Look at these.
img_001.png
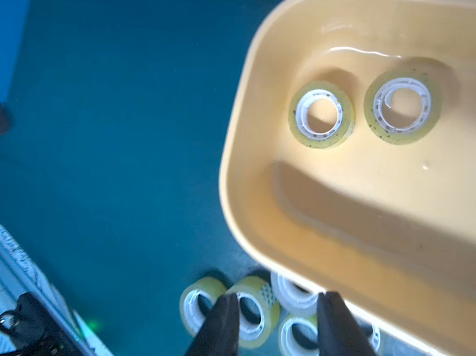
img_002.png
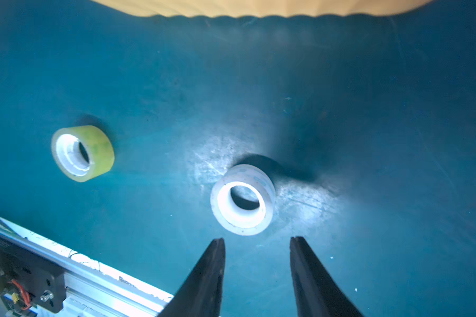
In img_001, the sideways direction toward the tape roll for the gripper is right.
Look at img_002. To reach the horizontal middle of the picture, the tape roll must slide right.
